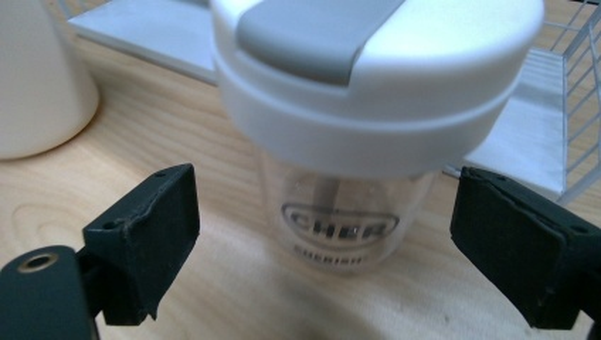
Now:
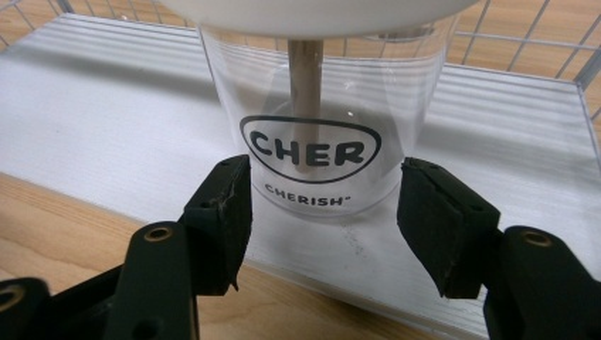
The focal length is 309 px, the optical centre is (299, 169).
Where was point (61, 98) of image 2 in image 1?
[192, 20]
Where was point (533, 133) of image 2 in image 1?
[523, 77]
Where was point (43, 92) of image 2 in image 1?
[178, 15]
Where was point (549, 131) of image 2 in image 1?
[535, 77]
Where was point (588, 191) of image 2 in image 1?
[551, 109]
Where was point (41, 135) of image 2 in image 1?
[182, 38]
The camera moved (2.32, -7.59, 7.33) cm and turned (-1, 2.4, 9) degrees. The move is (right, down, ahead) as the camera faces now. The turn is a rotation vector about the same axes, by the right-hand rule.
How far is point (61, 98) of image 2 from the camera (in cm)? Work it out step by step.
Same point in image 1: (192, 20)
Lens distortion: small
Without the rotation = (192, 20) rotated by (1, -2.4, -9) degrees = (153, 31)
Shift in x = 153 − 61 = 92 px
Pixels from centre = 153 − 299 = -146 px
Depth = (focal length × move right − pixels from centre × move ahead) ÷ shift = (309 × 2.32 − (-146) × 7.33) ÷ 92 = (716.88 − (-1070.18)) ÷ 92 = 1787.06 ÷ 92 = 19.4 cm
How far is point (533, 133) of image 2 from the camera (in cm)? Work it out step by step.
Same point in image 1: (523, 77)
Lens distortion: small
Without the rotation = (523, 77) rotated by (1, -2.4, -9) degrees = (488, 41)
Shift in y = 41 − 133 = -92 px
Pixels from centre = 41 − 169 = -128 px
Depth = (focal length × move down − pixels from centre × move ahead) ÷ shift = (309 × (-7.59) − (-128) × 7.33) ÷ (-92) = (-2345.31 − (-938.24)) ÷ (-92) = -1407.07 ÷ (-92) = 15.3 cm
